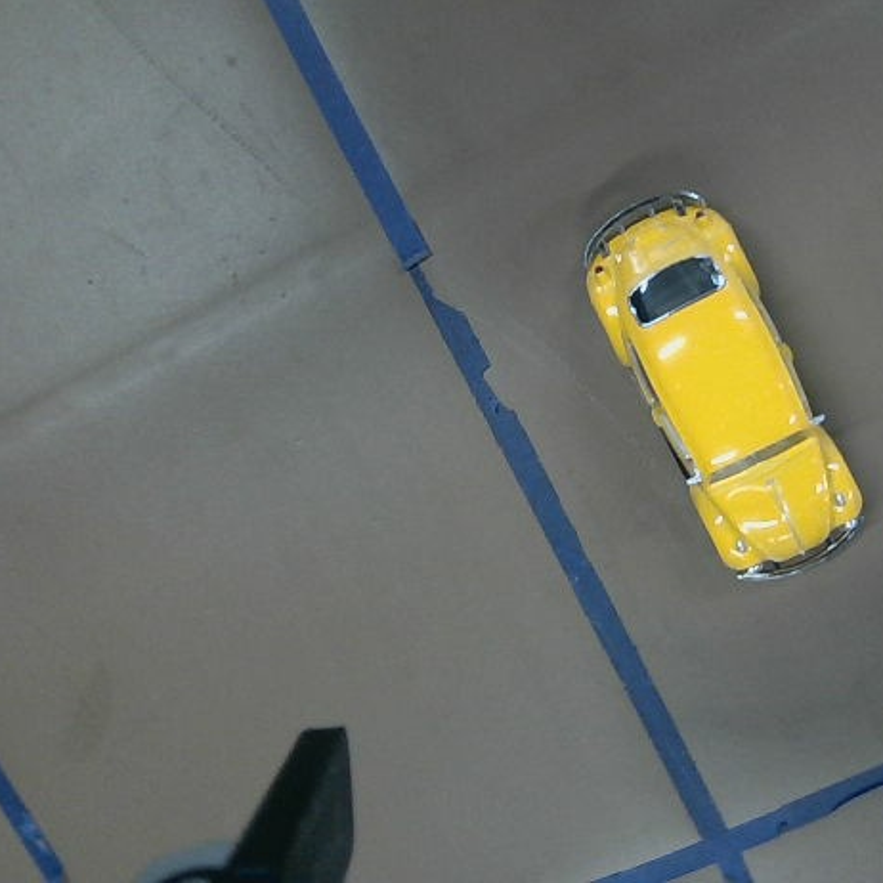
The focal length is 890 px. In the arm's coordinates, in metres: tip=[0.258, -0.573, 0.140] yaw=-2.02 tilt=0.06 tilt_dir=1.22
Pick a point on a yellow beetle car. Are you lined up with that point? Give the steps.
Yellow beetle car: at (673, 291)
Going straight down, the gripper lands at: (611, 542)
Offset right in the image ≈ 0.019 m
Offset up in the image ≈ 0.083 m
Image right, in the arm's axes = (cos(yaw), sin(yaw)) = (cos(-2.02), sin(-2.02)) = (-0.434, -0.901)
Image up, in the arm's axes = (-sin(yaw), cos(yaw)) = (0.901, -0.434)
Move = offset right * image right + offset up * image up = 0.019 * (-0.434, -0.901) + 0.083 * (0.901, -0.434) = (0.067, -0.053) m
New position = tip + move = (0.258, -0.573) + (0.067, -0.053) = (0.325, -0.626) m
Length of the move = sqrt(0.067^2 + (-0.053)^2) = 0.085 m
Lined up (within 0.02 m)? 0.085 >= 0.02, so no
